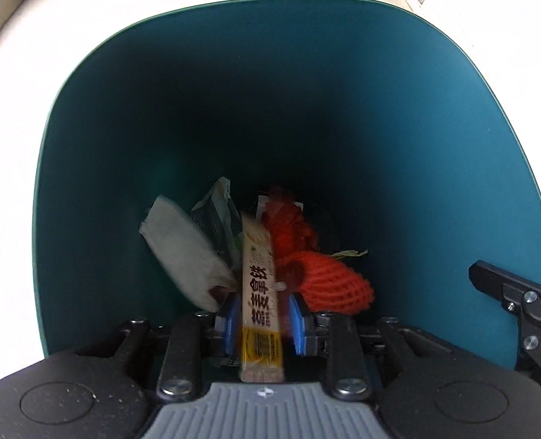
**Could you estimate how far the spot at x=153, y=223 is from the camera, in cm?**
Approximately 19.3 cm.

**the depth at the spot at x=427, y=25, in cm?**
Approximately 12.2 cm.

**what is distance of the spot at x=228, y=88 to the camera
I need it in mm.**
Approximately 176 mm.

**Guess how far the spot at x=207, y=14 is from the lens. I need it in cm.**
Approximately 12.0 cm.

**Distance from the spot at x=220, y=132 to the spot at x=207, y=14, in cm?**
Approximately 10.4 cm.

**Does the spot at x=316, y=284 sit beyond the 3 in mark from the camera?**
Yes.

